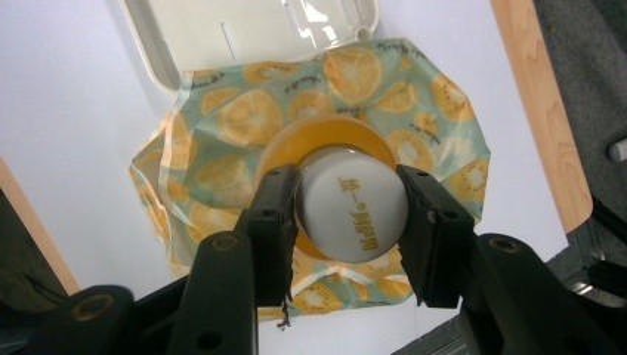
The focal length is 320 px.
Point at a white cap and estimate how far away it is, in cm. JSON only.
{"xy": [351, 197], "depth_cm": 8.9}
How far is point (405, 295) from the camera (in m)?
0.30
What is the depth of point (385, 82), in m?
0.27
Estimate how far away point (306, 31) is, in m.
0.31
